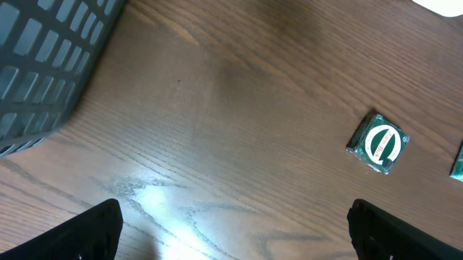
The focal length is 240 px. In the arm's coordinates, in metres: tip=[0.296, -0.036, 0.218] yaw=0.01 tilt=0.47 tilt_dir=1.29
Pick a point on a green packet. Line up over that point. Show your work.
Green packet: pixel (378, 141)
Spot straight below the gripper: (207, 153)
Gap right in the picture ≈ 0.236 m
Gap up in the picture ≈ 0.019 m
Picture right, in the arm's axes = (cos(yaw), sin(yaw)) = (cos(0.01), sin(0.01)) = (1.000, 0.010)
Picture up, in the arm's axes = (-sin(yaw), cos(yaw)) = (-0.010, 1.000)
Move = gap right · picture right + gap up · picture up = 0.236 · (1.000, 0.010) + 0.019 · (-0.010, 1.000) = (0.236, 0.021) m
Goal = tip + move = (0.296, -0.036) + (0.236, 0.021) = (0.532, -0.015) m
Length of the move = √(0.236² + 0.021²) = 0.237 m
Lined up already (within 0.02 m)? 0.237 ≥ 0.02, so no
